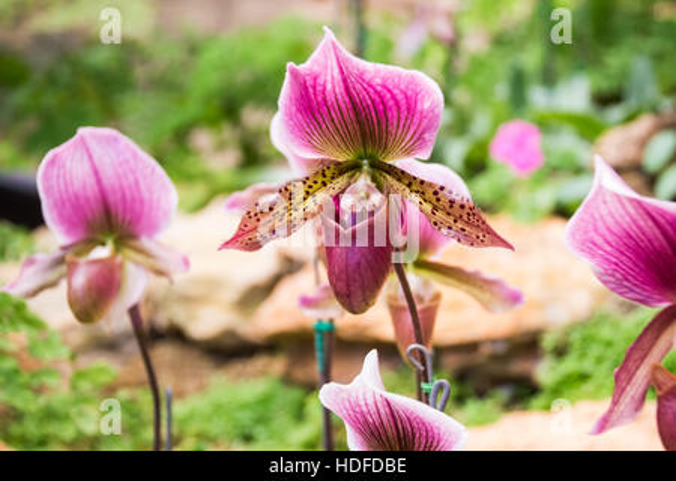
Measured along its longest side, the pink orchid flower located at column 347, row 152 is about 88 mm.
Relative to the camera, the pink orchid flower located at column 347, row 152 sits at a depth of 366 mm.
